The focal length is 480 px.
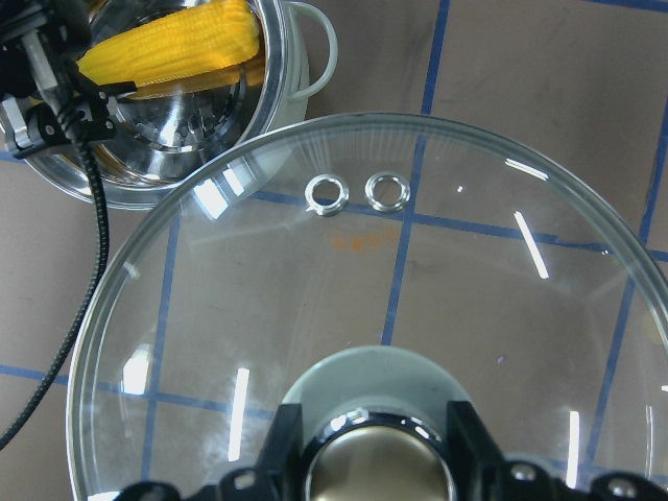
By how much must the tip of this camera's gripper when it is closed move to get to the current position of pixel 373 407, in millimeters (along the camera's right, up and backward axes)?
(-1, 14, 22)

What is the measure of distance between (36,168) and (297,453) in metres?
0.348

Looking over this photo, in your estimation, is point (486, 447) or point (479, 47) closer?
point (486, 447)

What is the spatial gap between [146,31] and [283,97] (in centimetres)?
13.8

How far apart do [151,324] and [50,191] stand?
15.09 inches

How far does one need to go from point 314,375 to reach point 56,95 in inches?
9.08

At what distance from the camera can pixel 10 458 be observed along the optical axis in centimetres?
55.0

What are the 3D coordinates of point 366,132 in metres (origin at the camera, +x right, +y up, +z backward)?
(0.011, 0.048, -0.202)

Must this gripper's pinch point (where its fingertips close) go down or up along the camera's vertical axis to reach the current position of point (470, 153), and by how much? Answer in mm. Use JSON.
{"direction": "up", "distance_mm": 99}

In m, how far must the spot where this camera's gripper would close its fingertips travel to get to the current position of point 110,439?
0.117

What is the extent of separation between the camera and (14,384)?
540mm

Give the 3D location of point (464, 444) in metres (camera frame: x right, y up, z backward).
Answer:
(0.034, -0.054, -0.131)

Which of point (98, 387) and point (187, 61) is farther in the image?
point (187, 61)

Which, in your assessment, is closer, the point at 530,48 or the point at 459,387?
the point at 459,387

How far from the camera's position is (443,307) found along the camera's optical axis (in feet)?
1.630

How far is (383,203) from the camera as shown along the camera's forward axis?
250mm

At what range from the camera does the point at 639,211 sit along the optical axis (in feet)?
1.584

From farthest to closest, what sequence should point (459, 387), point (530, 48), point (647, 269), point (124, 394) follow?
point (530, 48) > point (124, 394) > point (647, 269) > point (459, 387)

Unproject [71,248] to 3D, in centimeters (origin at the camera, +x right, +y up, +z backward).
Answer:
(-29.0, -0.2, -51.9)

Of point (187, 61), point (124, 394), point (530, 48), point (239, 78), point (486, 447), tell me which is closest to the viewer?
point (486, 447)

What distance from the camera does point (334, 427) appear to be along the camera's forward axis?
0.132 metres

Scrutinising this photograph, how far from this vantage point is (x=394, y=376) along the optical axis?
0.493 feet

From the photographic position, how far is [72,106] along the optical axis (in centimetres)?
28.0

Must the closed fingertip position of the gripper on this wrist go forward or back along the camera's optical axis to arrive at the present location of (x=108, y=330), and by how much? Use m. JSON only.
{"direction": "forward", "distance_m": 0.041}

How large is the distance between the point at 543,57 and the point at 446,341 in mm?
300

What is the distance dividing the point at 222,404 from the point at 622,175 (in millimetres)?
438

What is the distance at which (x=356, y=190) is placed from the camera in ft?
0.780
